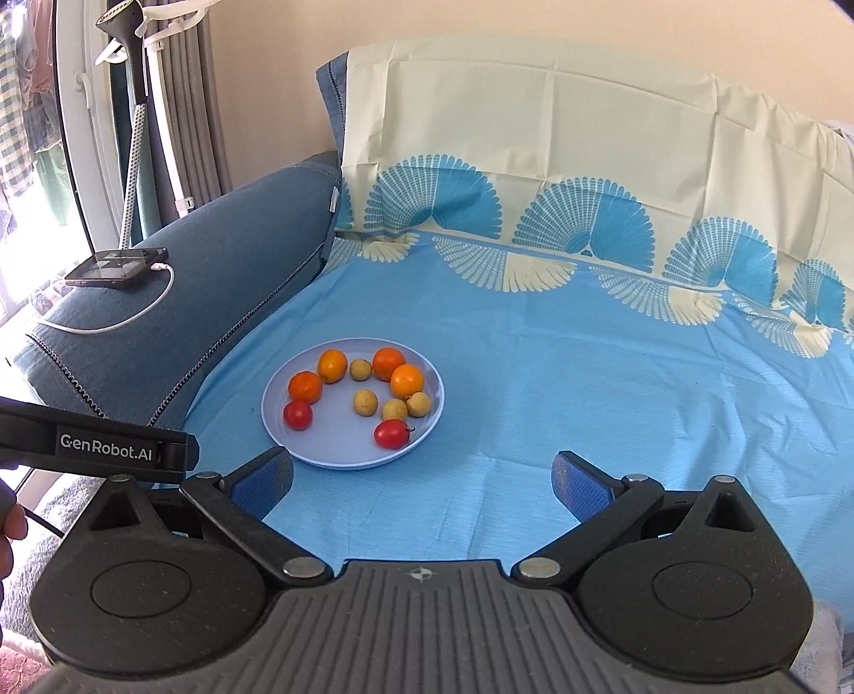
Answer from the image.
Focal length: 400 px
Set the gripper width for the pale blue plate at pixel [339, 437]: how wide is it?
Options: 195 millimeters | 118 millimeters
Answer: 195 millimeters
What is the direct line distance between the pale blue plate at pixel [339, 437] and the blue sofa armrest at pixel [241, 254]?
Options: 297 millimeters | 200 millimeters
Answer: 297 millimeters
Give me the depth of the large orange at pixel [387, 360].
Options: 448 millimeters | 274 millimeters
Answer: 448 millimeters
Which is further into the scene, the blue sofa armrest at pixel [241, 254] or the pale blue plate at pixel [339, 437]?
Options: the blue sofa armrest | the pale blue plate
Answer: the blue sofa armrest
